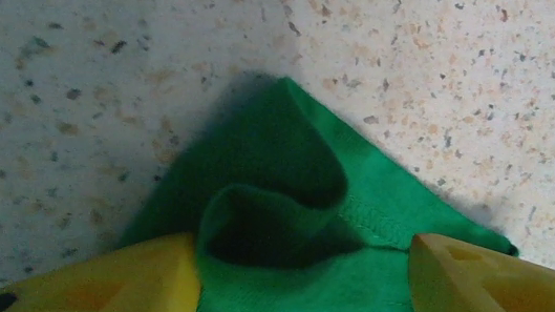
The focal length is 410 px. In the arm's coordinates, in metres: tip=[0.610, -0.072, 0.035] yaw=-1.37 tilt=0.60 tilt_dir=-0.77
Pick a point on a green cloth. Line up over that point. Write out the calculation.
Green cloth: at (303, 215)
Going straight down, the gripper lands at: (289, 242)
Error right in the image ≈ 0.002 m
Error up in the image ≈ 0.007 m
Image right, in the arm's axes = (cos(yaw), sin(yaw)) = (cos(-1.37), sin(-1.37)) = (0.199, -0.980)
Image up, in the arm's axes = (-sin(yaw), cos(yaw)) = (0.980, 0.199)
Move = error right × image right + error up × image up = 0.002 × (0.199, -0.980) + 0.007 × (0.980, 0.199) = (0.007, -0.001) m
Goal = tip + move = (0.610, -0.072) + (0.007, -0.001) = (0.617, -0.073) m
Length of the move = √(0.007² + (-0.001)²) = 0.007 m
Lined up to begin with (within 0.02 m)? 0.007 < 0.02, so yes
